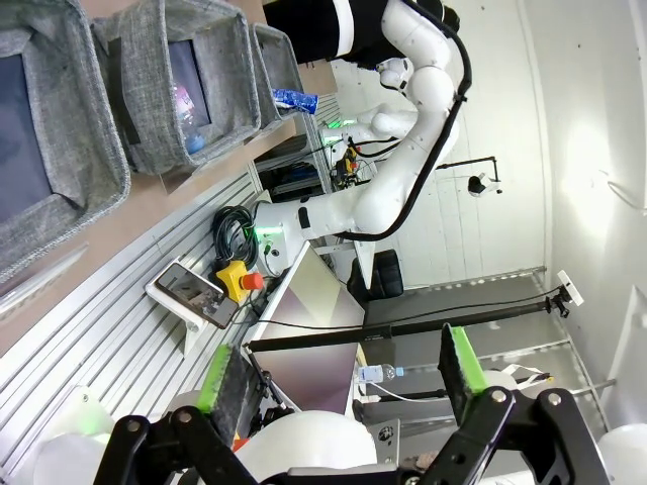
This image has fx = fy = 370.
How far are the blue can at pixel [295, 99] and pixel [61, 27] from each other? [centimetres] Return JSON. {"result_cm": 63.1}
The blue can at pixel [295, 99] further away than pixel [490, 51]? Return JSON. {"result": false}
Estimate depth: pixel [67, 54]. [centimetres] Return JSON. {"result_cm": 26.3}
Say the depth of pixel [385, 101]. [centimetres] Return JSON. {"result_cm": 323.7}
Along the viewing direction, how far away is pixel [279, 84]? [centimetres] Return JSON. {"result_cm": 91.1}
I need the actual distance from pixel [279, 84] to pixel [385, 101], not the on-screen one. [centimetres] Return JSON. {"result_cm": 260.9}
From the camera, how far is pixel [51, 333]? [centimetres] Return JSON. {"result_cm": 37.4}
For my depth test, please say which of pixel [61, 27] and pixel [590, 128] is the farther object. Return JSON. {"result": "pixel [590, 128]"}
